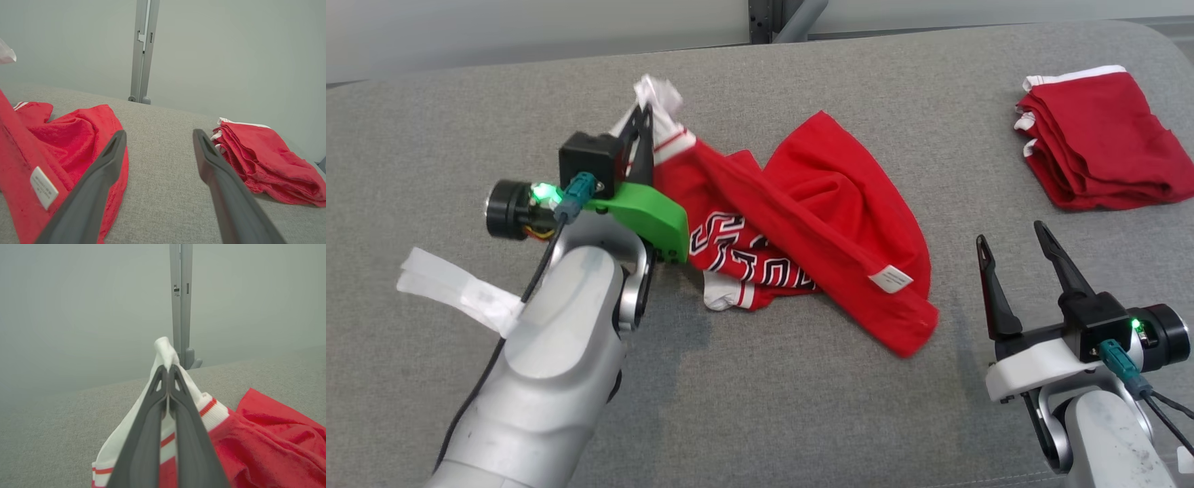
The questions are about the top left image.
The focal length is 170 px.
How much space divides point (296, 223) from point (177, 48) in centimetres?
60.9

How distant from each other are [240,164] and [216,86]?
1.716ft

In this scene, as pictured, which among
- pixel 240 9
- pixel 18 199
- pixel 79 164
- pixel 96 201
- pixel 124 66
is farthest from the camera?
pixel 124 66

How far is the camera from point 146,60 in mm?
678

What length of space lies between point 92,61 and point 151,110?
0.446 metres

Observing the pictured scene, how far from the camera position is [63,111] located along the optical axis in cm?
31.4

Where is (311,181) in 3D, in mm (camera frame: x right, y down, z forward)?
(191, 77, 220)

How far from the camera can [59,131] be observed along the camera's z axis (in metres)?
0.212

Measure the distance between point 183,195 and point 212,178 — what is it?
15.1 centimetres

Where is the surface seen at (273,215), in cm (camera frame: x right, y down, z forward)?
(14.3, 12.1, 22.0)

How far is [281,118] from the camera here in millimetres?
768

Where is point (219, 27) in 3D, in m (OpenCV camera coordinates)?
(0.202, -0.338, 0.603)

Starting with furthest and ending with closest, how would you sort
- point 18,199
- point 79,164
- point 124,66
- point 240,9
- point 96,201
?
1. point 124,66
2. point 240,9
3. point 79,164
4. point 18,199
5. point 96,201

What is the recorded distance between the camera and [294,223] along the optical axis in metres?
0.217

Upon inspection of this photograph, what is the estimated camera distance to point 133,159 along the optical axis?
0.244 m

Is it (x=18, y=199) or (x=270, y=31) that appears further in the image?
(x=270, y=31)

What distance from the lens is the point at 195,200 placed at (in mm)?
212

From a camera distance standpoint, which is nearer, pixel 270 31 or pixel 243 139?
pixel 243 139

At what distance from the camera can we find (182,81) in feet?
2.339

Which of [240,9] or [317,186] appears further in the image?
[240,9]

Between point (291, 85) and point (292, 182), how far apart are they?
61.6 centimetres

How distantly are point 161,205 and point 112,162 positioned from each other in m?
0.141

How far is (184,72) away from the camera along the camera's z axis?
0.693 metres
